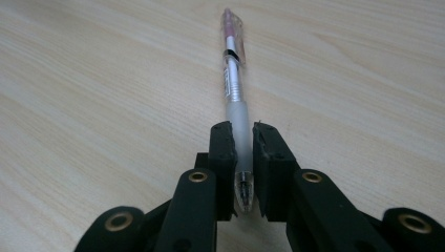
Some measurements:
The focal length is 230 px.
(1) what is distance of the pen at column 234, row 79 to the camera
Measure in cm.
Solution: Looks like 12.8 cm.
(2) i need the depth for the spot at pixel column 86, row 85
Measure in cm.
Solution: Around 14.4 cm.
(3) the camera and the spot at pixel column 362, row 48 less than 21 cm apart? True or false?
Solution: True
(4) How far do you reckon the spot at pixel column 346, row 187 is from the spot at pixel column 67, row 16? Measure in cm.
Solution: Best guess: 23.3 cm.
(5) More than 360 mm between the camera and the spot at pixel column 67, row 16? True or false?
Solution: False
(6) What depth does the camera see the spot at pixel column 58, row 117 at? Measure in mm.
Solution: 132 mm.
